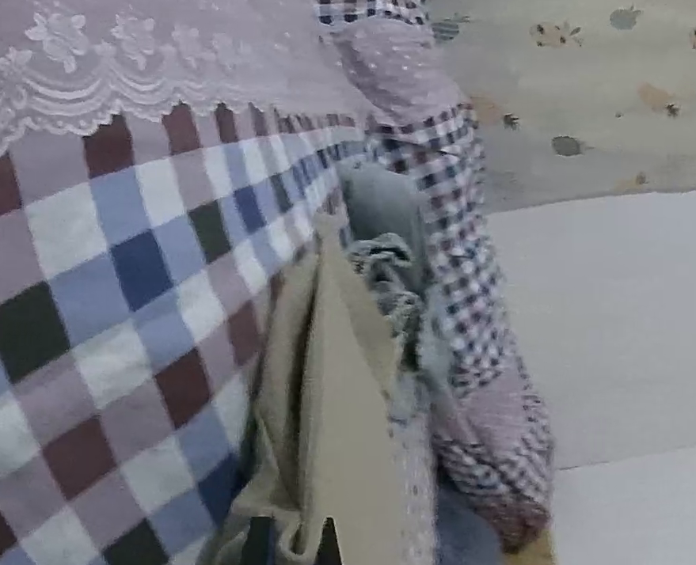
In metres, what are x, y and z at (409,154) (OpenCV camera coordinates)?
(0.122, -0.253, 0.931)

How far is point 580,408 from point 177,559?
1787mm

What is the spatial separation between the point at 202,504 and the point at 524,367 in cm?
143.8

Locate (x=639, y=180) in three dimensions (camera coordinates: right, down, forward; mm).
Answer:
(929, -383, 1355)

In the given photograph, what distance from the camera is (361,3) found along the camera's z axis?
2.691 feet

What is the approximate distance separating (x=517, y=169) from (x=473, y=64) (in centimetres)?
33.8

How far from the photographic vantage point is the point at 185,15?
205 millimetres

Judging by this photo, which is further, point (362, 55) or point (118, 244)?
point (362, 55)

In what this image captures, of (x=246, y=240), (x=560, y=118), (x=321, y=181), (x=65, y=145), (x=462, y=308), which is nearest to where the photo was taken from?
(x=65, y=145)

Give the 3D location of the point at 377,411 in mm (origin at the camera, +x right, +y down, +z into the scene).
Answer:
(24, 102, 380)

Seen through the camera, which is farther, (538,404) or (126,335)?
(538,404)

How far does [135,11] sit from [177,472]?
19.1 cm

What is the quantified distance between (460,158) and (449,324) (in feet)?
1.169

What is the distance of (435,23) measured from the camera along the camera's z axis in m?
1.268

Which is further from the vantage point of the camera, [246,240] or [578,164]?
[578,164]

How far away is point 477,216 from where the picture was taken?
1069 mm

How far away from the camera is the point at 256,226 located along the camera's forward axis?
0.821ft

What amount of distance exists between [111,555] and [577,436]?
189.1 cm

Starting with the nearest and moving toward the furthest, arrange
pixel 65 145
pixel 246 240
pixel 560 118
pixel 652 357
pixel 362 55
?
pixel 65 145 → pixel 246 240 → pixel 362 55 → pixel 560 118 → pixel 652 357

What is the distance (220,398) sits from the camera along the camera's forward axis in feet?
0.628

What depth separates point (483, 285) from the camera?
106.6 cm

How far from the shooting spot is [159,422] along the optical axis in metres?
0.164

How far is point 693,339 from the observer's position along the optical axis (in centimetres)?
150.1
